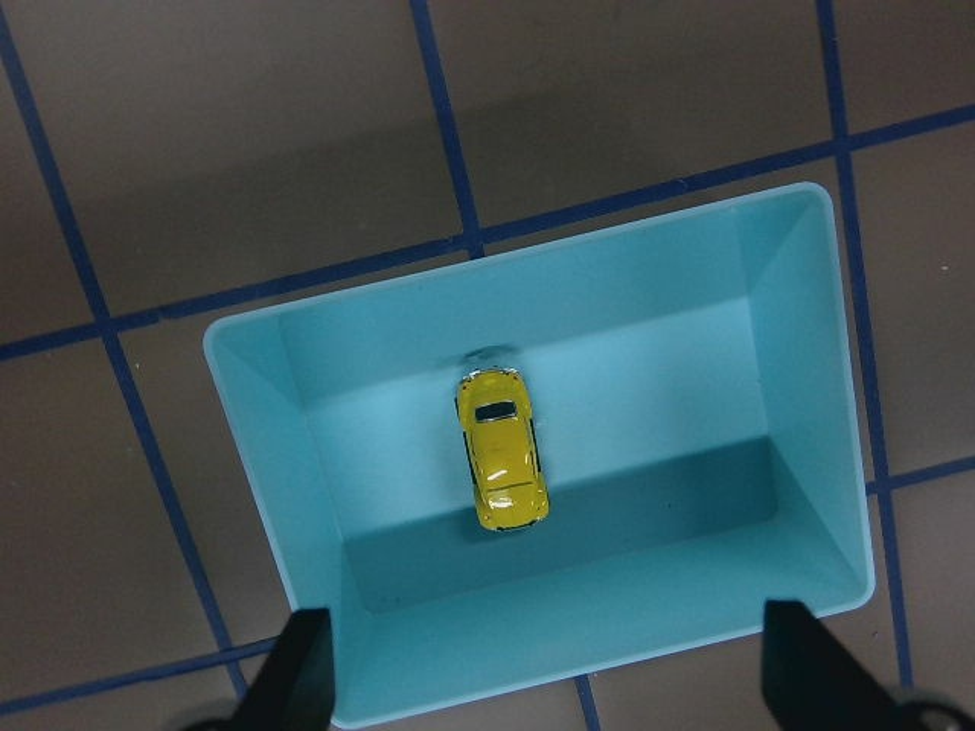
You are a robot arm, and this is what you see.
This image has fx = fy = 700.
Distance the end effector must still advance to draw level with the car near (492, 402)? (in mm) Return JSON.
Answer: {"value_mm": 275}
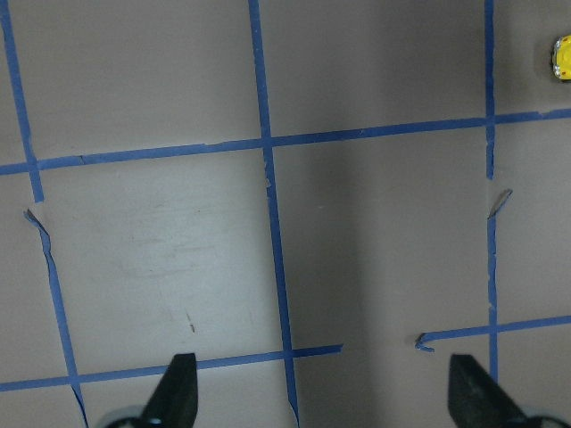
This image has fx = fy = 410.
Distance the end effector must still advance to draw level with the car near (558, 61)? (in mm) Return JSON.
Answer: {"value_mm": 290}
